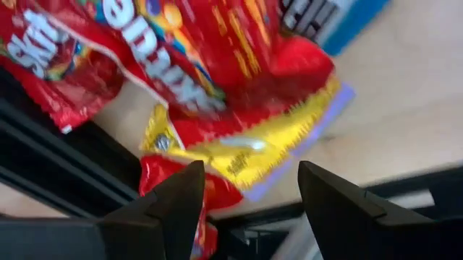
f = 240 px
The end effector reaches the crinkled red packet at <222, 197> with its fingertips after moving 17 millimeters to the left, 33 millimeters down and 26 millimeters forward.
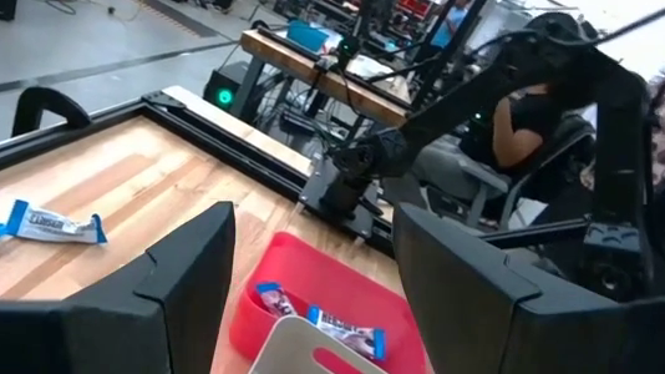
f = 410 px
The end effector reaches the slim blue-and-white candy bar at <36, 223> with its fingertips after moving 248 millimeters to the left, 141 millimeters down and 243 millimeters forward.
